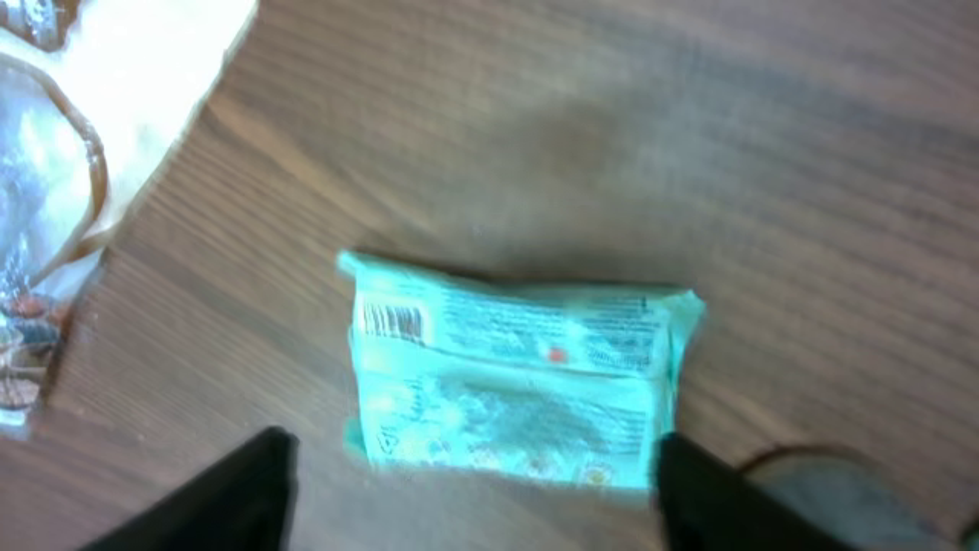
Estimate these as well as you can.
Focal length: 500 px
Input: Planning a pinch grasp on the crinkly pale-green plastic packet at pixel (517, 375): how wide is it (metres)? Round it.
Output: I'd estimate 0.07 metres.
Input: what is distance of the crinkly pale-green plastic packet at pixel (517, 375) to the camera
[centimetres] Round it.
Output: Close to 17 centimetres.
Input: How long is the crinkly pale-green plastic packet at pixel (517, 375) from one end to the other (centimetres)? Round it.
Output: 12 centimetres or so.
